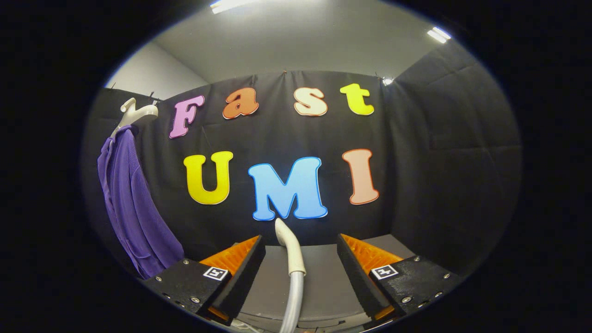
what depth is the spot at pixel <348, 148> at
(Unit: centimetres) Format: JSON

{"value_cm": 72.2}

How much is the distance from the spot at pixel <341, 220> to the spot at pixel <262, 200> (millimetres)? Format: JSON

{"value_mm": 396}

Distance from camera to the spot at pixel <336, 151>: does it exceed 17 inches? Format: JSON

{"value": true}

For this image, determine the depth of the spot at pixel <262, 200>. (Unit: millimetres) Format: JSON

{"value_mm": 689}

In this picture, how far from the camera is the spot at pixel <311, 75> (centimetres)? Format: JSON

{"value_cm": 77.5}

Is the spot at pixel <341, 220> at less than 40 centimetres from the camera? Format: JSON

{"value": false}

